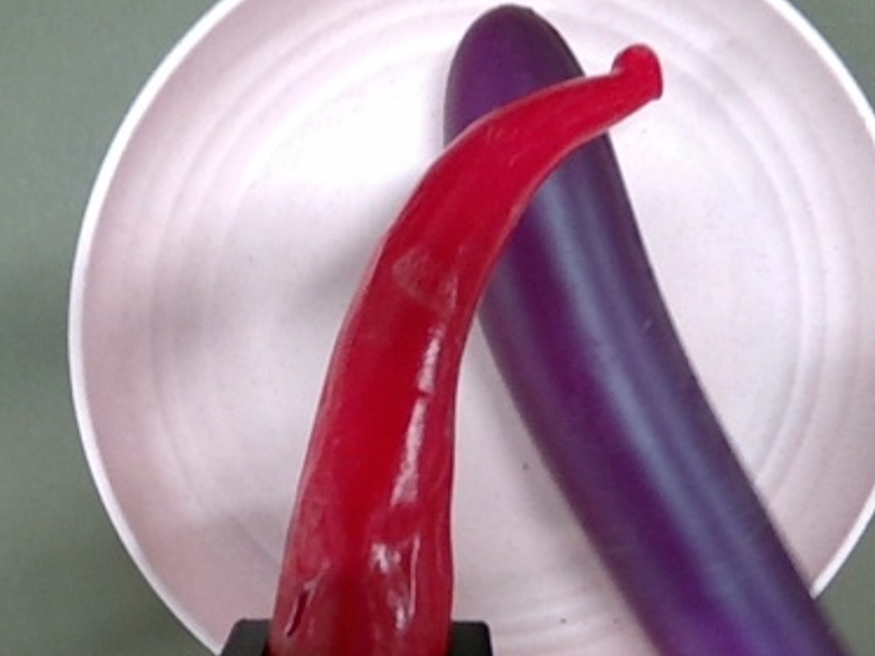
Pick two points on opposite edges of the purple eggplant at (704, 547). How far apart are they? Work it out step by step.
Actual size ≈ 3.4 cm
Edges: (621, 590), (766, 516)
Size in the image = √((766 - 621)² + (590 - 516)²) = 163 px
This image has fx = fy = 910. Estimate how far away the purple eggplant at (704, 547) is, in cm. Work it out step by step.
Distance = focal length × actual size / size in the image = 910 × 3.4 / 163 = 19.0 cm
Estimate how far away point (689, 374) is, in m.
0.18
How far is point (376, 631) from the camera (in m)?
0.13
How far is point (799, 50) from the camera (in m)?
0.20
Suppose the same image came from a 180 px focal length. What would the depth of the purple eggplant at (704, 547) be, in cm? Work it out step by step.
Distance = focal length × actual size / size in the image = 180 × 3.4 / 163 = 3.8 cm
